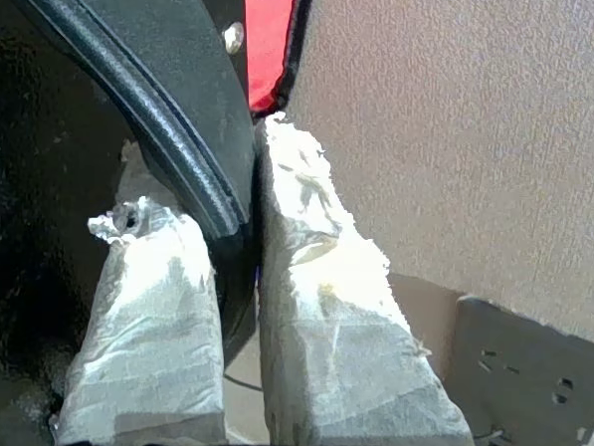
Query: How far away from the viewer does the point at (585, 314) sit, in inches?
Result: 15.8
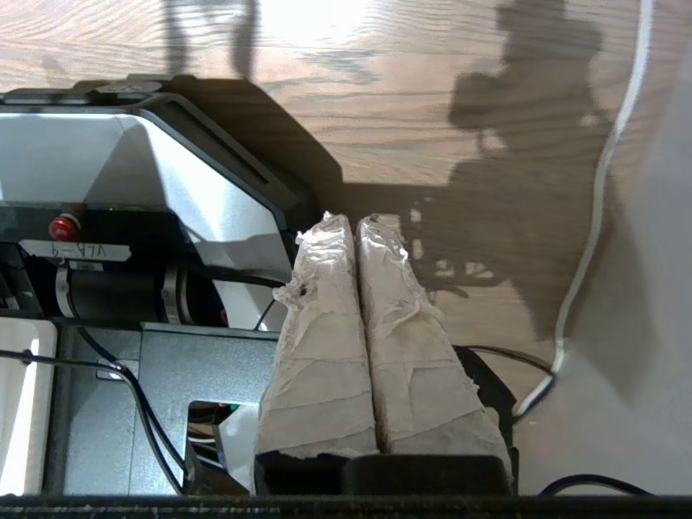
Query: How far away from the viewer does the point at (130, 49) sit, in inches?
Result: 24.0
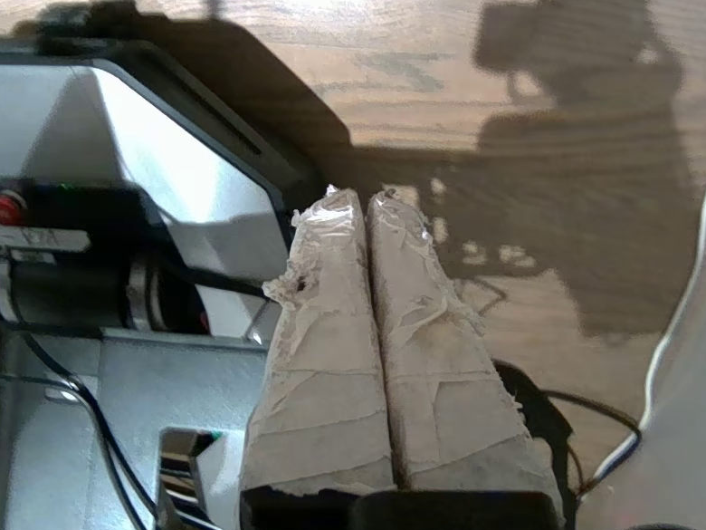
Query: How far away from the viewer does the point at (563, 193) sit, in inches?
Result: 26.5
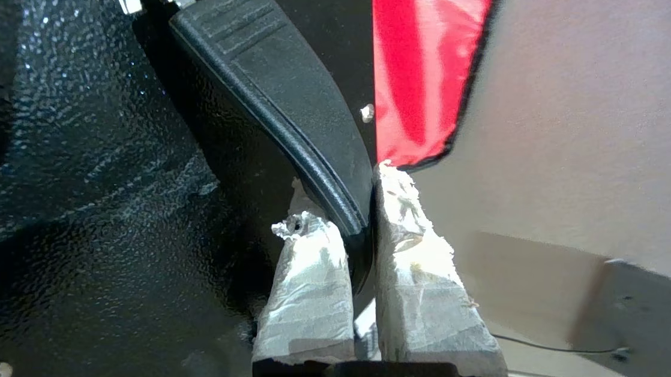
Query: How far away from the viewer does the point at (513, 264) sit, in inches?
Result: 17.3
